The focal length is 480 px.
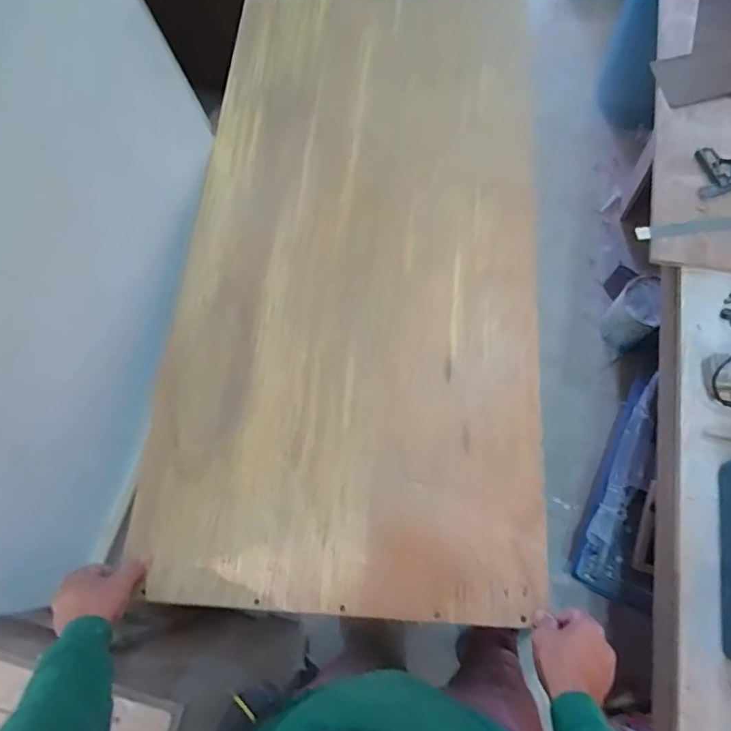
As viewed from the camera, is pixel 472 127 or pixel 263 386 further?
pixel 472 127

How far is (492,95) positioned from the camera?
2.996 feet

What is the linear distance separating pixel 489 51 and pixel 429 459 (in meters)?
0.819

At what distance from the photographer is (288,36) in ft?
3.447

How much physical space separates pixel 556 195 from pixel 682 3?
62.1cm

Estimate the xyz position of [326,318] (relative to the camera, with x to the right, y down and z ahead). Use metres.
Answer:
(-0.060, -0.075, 0.793)

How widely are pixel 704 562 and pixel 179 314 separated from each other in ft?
3.224

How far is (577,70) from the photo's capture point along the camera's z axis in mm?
1977

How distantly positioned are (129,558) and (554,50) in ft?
7.910

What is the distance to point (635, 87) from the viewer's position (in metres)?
1.596

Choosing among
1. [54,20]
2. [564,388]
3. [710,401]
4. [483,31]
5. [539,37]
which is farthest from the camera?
[539,37]

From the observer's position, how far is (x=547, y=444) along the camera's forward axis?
57.87 inches

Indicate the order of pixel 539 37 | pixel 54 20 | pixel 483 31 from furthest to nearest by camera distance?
pixel 539 37 > pixel 483 31 > pixel 54 20

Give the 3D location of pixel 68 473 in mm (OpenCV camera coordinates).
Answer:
(-472, 175, 801)

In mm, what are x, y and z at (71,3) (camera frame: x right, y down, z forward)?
(-368, -455, 644)

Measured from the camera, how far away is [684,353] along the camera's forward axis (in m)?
0.914

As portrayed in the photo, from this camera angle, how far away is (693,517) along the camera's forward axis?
0.802m

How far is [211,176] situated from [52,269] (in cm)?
35.1

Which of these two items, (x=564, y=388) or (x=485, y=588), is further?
(x=564, y=388)

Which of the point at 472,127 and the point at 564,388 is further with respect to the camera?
the point at 564,388

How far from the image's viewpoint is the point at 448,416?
718 millimetres

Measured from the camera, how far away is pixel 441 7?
3.327 feet

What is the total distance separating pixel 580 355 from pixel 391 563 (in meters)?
1.037
